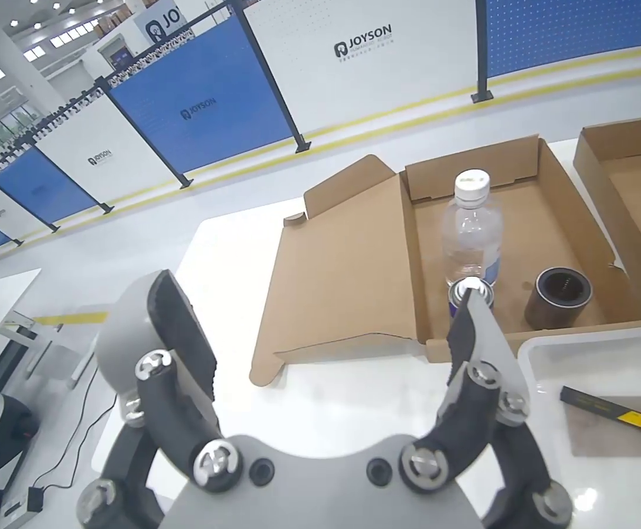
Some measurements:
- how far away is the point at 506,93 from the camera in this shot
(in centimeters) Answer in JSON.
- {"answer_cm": 194.2}
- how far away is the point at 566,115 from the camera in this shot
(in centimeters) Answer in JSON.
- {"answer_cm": 162.3}
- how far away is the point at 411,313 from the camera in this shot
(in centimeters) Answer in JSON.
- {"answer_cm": 33.4}
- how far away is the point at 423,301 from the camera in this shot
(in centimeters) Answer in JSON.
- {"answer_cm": 38.7}
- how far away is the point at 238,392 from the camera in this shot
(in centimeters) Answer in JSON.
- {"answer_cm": 43.1}
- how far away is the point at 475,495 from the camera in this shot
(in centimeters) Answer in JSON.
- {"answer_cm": 25.8}
